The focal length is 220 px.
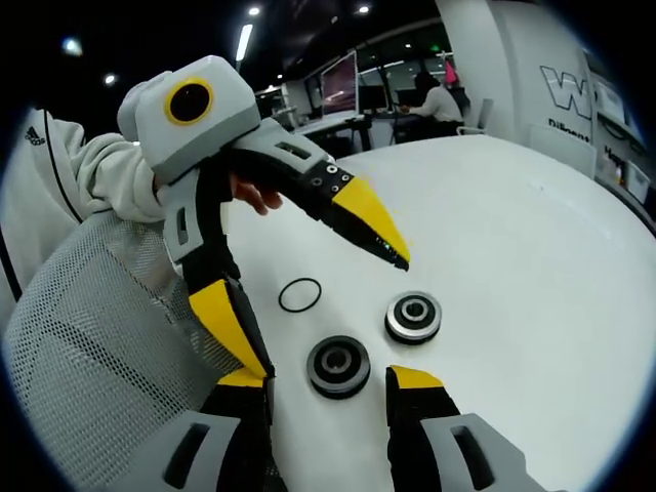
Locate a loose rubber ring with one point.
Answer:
[299, 295]

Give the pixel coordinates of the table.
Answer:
(533, 257)

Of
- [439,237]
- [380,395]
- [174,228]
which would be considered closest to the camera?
[174,228]

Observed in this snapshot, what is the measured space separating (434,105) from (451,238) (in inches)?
81.28

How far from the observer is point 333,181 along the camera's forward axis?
0.342 feet

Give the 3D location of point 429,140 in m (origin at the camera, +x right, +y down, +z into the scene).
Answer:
(0.361, -0.436, 0.641)

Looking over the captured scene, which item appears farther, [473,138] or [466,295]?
[473,138]

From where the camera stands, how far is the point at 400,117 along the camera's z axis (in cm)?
168.9

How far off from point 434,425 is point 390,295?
0.14 meters

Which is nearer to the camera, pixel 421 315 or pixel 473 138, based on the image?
pixel 421 315

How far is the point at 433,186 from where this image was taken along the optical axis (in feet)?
1.11

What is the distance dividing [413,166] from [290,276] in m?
0.38

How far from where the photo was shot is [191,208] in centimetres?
9.8

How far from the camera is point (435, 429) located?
4.4 cm

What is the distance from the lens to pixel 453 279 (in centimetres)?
18.1

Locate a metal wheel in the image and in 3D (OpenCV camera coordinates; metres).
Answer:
(338,363), at (0.005, 0.066, 0.128)

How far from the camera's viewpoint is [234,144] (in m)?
0.11

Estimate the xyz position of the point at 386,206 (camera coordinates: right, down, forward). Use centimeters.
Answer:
(8.4, -8.1, 30.8)

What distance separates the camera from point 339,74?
55.7cm

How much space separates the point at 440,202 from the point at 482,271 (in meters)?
0.15
